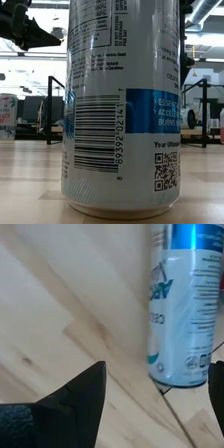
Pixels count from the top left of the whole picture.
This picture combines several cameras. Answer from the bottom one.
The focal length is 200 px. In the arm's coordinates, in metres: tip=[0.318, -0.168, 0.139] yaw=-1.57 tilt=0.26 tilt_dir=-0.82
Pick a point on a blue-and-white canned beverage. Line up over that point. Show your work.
Blue-and-white canned beverage: pixel (183, 317)
Where the gripper would land: (126, 333)
Offset right in the image ≈ 0.031 m
Offset up in the image ≈ 0.026 m
Image right, in the arm's axes = (cos(yaw), sin(yaw)) = (cos(-1.57), sin(-1.57)) = (0.001, -1.000)
Image up, in the arm's axes = (-sin(yaw), cos(yaw)) = (1.000, 0.001)
Move = offset right × image right + offset up × image up = 0.031 × (0.001, -1.000) + 0.026 × (1.000, 0.001) = (0.026, -0.031) m
Target = tip + move = (0.318, -0.168) + (0.026, -0.031) = (0.344, -0.199) m
Length of the move = √(0.026² + (-0.031)²) = 0.040 m
Lined up before the move (within 0.02 m)? 0.040 ≥ 0.02, so no
